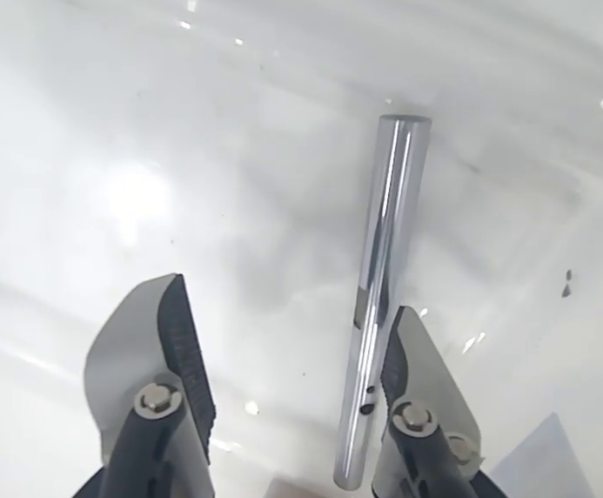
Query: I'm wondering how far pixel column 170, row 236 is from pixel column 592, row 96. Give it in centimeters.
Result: 12.9 centimeters
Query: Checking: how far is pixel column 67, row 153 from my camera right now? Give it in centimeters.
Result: 14.1 centimeters
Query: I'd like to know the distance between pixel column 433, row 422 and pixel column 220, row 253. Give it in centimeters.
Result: 9.0 centimeters
